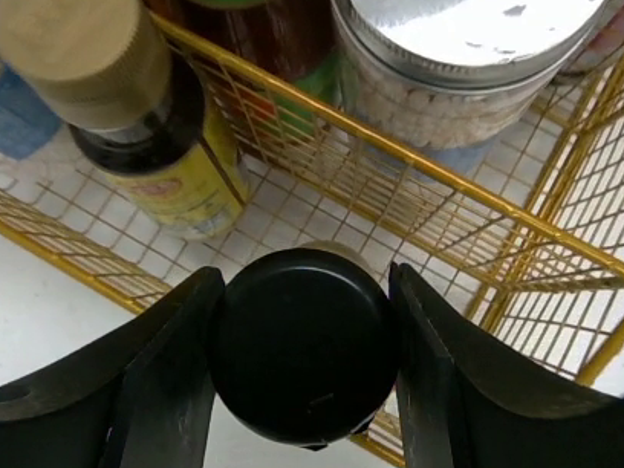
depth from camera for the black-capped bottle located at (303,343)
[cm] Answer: 12.6 centimetres
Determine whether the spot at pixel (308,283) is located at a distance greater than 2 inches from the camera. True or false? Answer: true
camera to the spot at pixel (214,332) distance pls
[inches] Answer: 5.0 inches
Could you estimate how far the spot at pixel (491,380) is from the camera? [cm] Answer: 7.8 centimetres
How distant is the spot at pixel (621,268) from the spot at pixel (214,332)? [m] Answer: 0.092 metres
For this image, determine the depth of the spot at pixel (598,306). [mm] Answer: 284 millimetres
